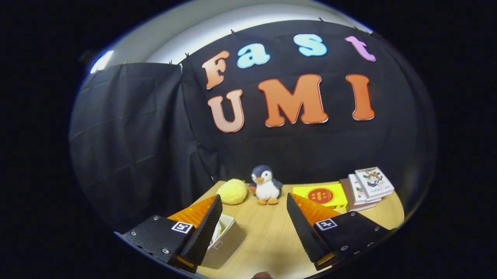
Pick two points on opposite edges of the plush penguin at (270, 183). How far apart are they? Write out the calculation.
Actual size ≈ 12.6 cm
Edge pixels: (255, 187), (280, 182)
Size in the image = √((280 − 255)² + (187 − 182)²) = 25 px
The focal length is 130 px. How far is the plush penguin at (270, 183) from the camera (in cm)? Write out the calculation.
Depth = focal length × actual size / size in the image = 130 × 12.6 / 25 = 65.5 cm
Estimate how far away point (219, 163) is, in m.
1.148
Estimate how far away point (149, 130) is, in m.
0.786
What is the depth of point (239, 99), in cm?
82.5
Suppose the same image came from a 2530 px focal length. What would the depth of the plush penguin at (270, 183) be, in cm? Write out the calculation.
Depth = focal length × actual size / size in the image = 2530 × 12.6 / 25 = 1275.1 cm
